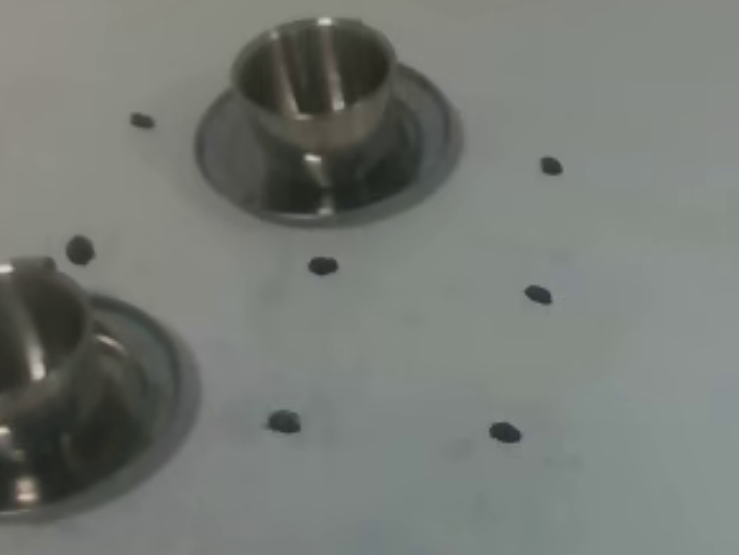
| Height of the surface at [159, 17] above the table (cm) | 0.0 |
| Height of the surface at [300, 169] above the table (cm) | 1.5 |
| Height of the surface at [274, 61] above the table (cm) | 3.4 |
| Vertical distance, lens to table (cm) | 35.7 |
